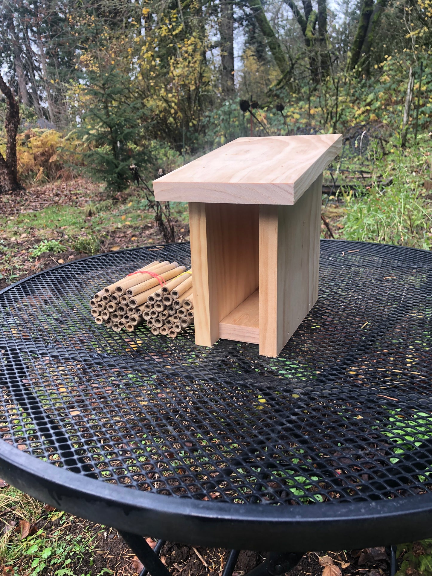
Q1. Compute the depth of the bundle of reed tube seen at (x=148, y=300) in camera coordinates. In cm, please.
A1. I'd say 62.7 cm.

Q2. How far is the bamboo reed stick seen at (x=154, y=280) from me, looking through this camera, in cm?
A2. Around 68.1 cm.

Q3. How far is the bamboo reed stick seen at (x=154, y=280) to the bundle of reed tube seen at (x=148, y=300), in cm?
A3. Estimated: 5.9 cm.

